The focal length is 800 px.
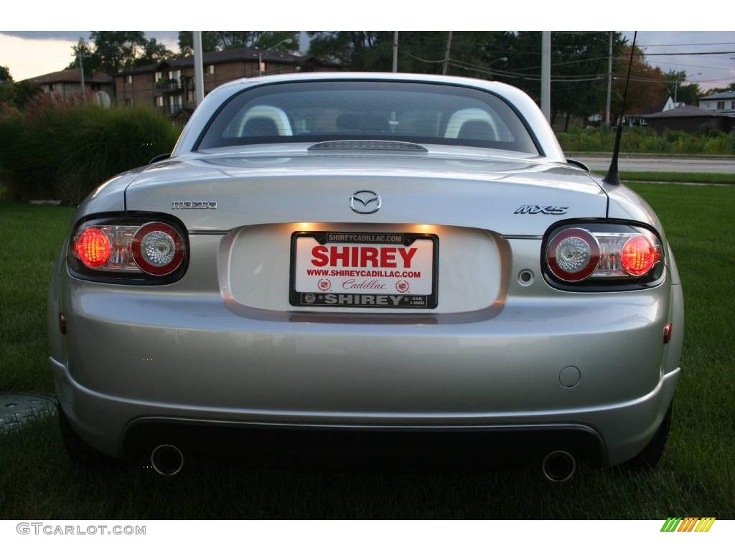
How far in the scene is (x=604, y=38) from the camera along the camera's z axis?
79.7 m

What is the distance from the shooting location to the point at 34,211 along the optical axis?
44.2ft

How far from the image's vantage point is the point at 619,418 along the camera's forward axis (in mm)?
2223

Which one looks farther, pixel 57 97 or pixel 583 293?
pixel 57 97

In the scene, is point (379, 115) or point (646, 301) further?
point (379, 115)

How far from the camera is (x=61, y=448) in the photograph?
120 inches

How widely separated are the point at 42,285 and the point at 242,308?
477 centimetres

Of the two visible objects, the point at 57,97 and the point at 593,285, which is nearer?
the point at 593,285

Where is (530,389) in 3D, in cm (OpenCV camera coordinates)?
(43, 30, 211)

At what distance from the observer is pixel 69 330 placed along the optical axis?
2279 mm

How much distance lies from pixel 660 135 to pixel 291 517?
199ft

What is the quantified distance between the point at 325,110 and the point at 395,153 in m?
0.80

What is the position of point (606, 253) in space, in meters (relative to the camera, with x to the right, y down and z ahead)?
(0.67, -0.06, 2.24)

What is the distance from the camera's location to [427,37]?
68.4 m

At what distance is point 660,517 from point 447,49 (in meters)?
63.2

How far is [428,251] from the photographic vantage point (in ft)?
7.13

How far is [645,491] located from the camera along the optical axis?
2746 millimetres

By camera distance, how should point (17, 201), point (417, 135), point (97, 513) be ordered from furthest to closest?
1. point (17, 201)
2. point (417, 135)
3. point (97, 513)

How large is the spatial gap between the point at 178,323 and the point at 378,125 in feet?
5.30

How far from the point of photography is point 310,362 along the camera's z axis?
208cm

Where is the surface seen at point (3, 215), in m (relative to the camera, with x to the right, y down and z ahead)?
(-5.78, -0.95, 12.63)

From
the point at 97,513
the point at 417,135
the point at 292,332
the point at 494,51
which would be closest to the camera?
the point at 292,332

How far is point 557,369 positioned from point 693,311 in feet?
12.7
